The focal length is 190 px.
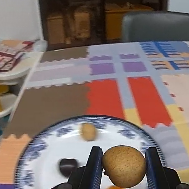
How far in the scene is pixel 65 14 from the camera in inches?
51.21

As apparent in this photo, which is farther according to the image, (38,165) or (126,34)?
(126,34)

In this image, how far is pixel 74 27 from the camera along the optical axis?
1355mm

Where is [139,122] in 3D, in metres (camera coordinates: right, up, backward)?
(0.081, -0.051, -0.340)

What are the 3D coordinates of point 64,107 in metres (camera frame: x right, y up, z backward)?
(-0.062, -0.026, -0.399)

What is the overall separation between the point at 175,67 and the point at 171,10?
78.2 centimetres

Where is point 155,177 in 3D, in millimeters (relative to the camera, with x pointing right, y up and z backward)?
(29, -41, -83)

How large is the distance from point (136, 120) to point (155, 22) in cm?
52.9

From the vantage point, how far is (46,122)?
36.3 cm

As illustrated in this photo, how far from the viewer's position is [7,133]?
342 mm

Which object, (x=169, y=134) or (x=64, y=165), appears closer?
(x=64, y=165)

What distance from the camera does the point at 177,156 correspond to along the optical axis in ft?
0.878

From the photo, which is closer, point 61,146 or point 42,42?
point 61,146

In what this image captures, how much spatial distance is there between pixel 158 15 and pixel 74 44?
771 millimetres

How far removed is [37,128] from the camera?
34.9 cm

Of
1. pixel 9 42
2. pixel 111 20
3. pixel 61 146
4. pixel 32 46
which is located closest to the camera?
pixel 61 146

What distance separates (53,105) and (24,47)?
1.130m

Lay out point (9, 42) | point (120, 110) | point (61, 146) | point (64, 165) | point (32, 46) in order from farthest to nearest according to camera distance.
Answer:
point (9, 42)
point (32, 46)
point (120, 110)
point (61, 146)
point (64, 165)

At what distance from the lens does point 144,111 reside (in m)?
0.365

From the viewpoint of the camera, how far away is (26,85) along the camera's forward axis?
49.1cm

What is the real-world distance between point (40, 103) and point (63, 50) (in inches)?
12.19

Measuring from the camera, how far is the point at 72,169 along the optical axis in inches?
9.67

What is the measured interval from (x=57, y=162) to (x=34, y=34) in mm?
1498
